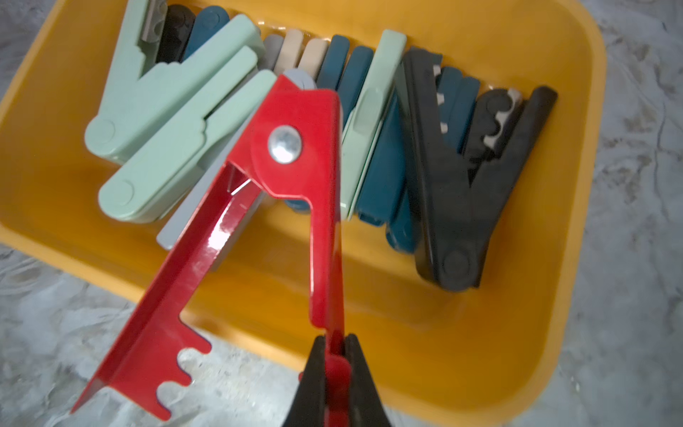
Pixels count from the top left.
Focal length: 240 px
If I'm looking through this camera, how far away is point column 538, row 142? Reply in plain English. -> The z-distance from the camera to point column 538, row 142 is 16.5 centimetres.
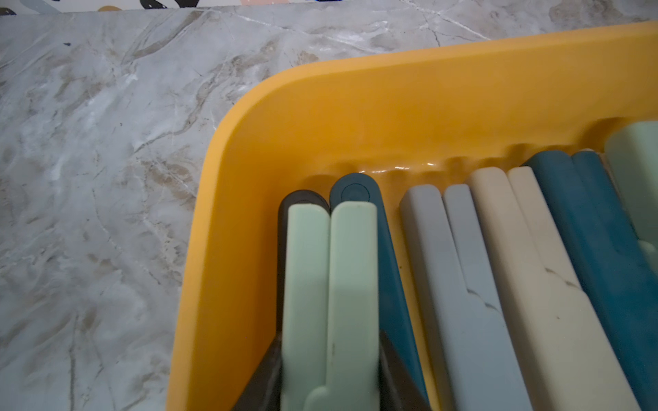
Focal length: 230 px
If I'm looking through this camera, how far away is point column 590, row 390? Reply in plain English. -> The z-distance from the camera to point column 590, row 390 is 9.0 centimetres.
